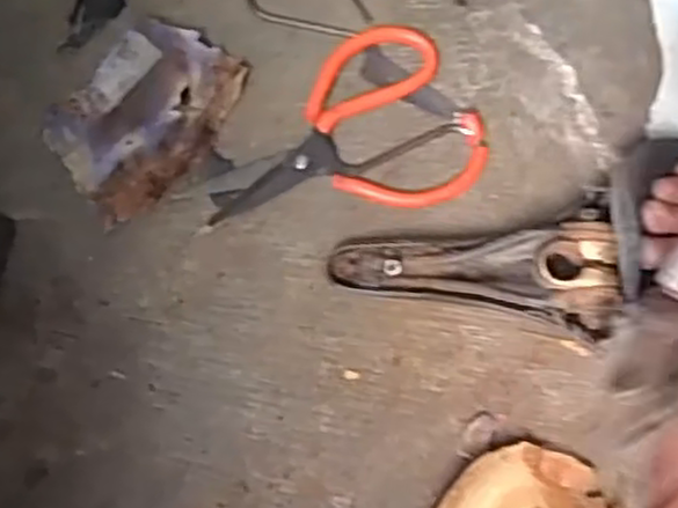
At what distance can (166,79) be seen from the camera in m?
0.539

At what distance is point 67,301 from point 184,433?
11.1cm

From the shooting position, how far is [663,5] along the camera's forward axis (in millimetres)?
591

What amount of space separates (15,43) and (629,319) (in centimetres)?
42.1

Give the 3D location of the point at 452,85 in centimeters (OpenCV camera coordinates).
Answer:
(7.7, -11.6, 57.8)

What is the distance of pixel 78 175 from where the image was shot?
1.749 feet

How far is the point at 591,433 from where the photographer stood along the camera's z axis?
21.03 inches

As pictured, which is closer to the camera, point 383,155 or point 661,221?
point 661,221

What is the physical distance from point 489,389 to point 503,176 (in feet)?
0.463

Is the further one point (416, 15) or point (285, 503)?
point (416, 15)

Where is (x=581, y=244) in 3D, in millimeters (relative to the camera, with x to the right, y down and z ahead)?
(139, -6, 491)

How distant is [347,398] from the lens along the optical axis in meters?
0.531

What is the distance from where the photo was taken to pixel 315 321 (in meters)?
0.538

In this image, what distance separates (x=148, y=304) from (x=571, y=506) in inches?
11.27

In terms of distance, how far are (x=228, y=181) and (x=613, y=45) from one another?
0.279 m

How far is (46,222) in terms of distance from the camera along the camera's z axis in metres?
0.532

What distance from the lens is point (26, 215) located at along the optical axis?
0.532m

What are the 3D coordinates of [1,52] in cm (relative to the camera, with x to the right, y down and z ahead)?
(-22.7, -13.6, 55.1)

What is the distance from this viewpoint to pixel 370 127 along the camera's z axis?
1.857 feet

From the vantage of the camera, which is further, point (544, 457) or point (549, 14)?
point (549, 14)

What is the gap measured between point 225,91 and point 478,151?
171mm
